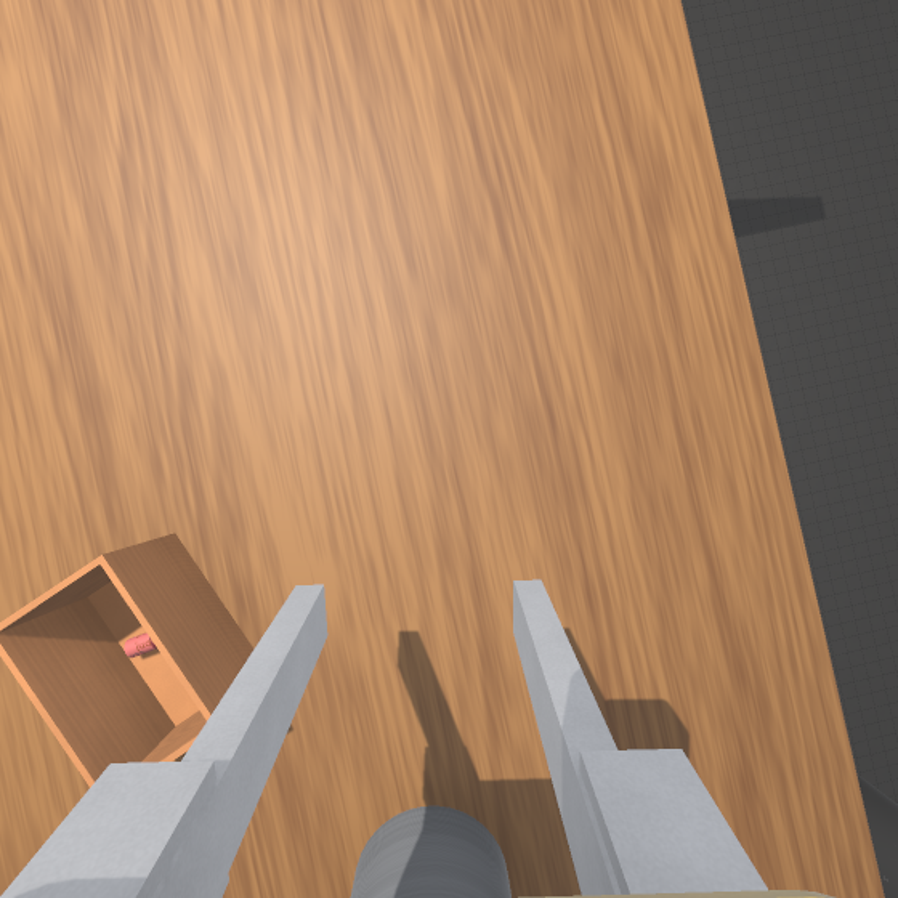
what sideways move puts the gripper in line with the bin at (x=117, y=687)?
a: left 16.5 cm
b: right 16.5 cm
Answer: a
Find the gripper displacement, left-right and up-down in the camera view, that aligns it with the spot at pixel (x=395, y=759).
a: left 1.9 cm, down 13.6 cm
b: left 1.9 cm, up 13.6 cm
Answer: a
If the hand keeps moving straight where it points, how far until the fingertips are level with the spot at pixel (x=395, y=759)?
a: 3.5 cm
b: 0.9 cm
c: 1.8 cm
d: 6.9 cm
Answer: d
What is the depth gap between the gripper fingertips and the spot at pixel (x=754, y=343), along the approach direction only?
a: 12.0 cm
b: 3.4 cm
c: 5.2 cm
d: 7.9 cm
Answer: a
